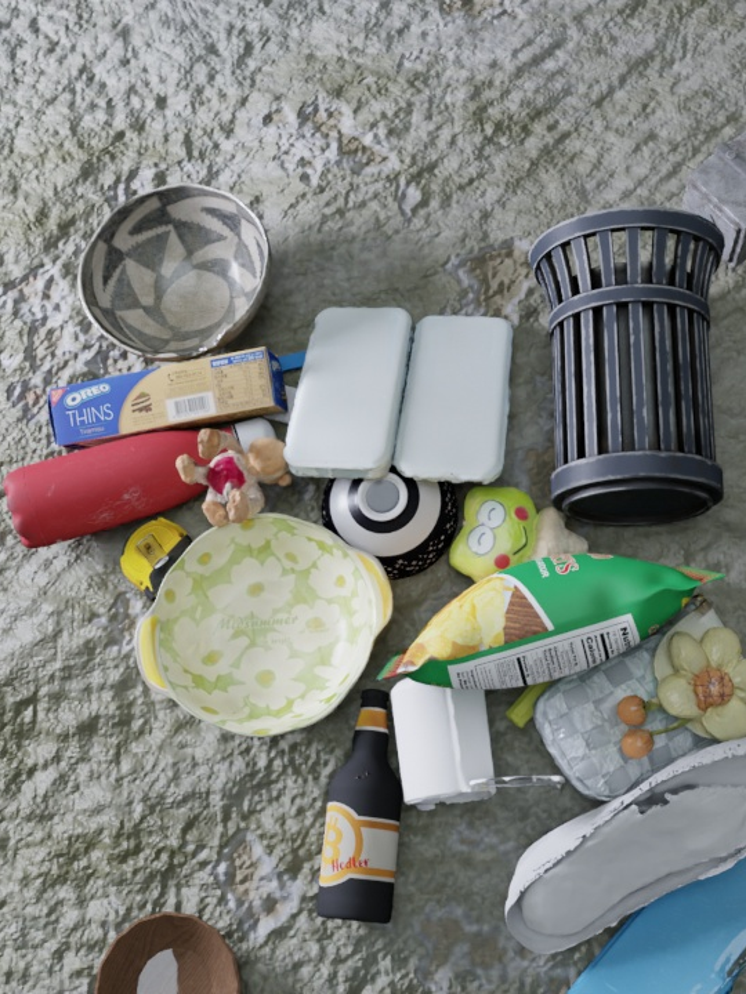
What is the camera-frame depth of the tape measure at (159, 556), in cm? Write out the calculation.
Edges: (176, 523), (134, 585)
Physical size across the view ~ 6.6 cm
Size in pixels = sqrt((176 - 134)**2 + (585 - 523)**2) = 75 px
Focal length ~ 1270 px
Depth = focal length * physical size / size in pixels = 1270 * 6.6 / 75 = 111.8 cm
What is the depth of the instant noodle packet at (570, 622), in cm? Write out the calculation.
Edges: (377, 677), (716, 574)
Physical size across the view ~ 27.3 cm
Size in pixels = sqrt((716 - 377)**2 + (677 - 574)**2) = 354 px
Depth = focal length * physical size / size in pixels = 1270 * 27.3 / 354 = 97.9 cm
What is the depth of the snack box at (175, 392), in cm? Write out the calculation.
Edges: (48, 410), (301, 364)
Physical size across the view ~ 23.2 cm
Size in pixels = sqrt((301 - 48)**2 + (410 - 364)**2) = 257 px
Depth = focal length * physical size / size in pixels = 1270 * 23.2 / 257 = 114.6 cm
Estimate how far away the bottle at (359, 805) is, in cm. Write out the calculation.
Edges: (374, 688), (353, 920)
Physical size across the view ~ 18.7 cm
Size in pixels = sqrt((374 - 353)**2 + (920 - 688)**2) = 233 px
Depth = focal length * physical size / size in pixels = 1270 * 18.7 / 233 = 101.9 cm
